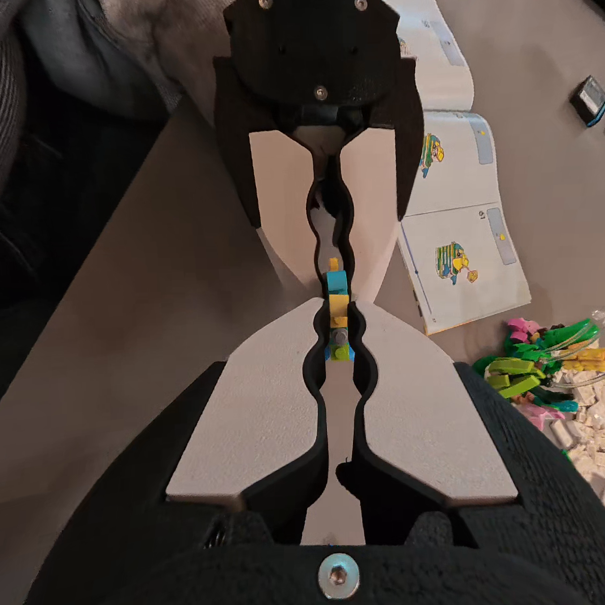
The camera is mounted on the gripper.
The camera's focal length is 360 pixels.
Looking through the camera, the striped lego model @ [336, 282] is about 14.9 centimeters away.
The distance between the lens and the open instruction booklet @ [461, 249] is 30.5 centimeters.
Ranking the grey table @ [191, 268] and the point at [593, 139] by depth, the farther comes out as the point at [593, 139].
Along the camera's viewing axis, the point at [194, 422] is 7.9 centimeters out.
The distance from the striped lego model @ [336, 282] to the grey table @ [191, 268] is 12.0 centimeters.
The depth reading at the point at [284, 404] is 8.2 centimeters.
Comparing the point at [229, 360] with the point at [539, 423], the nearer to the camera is the point at [229, 360].
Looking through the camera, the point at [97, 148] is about 35.0 centimeters away.
